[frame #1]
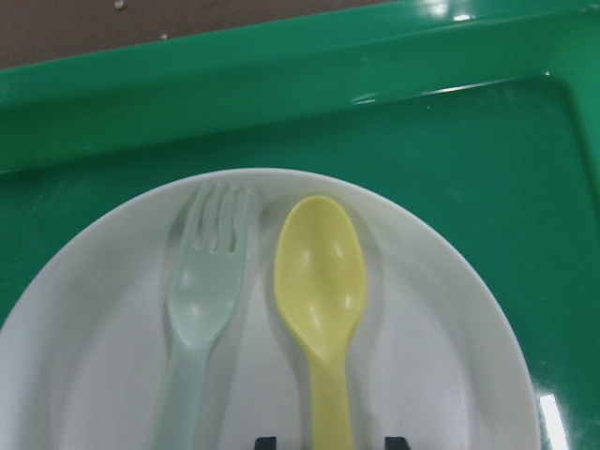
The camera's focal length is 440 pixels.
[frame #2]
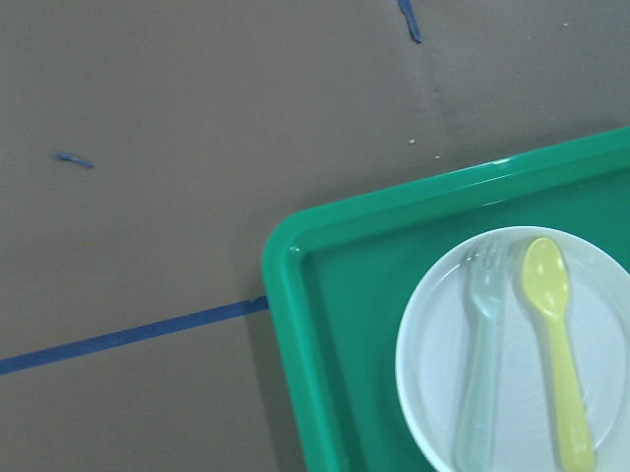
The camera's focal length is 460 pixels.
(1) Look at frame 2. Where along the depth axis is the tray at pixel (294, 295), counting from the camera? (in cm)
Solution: I'd say 30.3 cm.
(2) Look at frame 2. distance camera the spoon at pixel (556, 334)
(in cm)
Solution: It's 32.4 cm away.
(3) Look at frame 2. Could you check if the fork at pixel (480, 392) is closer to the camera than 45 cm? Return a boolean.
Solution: True
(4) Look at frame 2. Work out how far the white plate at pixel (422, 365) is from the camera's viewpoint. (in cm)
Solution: Its depth is about 32.1 cm.
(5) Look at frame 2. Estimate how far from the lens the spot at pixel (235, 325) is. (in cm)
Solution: 32.1 cm or so.
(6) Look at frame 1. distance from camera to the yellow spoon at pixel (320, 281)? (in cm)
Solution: I'd say 15.6 cm.
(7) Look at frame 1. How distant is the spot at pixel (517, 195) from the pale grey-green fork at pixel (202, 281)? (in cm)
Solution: Just about 12.9 cm.
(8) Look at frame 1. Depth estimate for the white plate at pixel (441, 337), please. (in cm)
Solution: 16.5 cm, roughly.
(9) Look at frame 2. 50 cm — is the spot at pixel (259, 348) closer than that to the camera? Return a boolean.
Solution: True
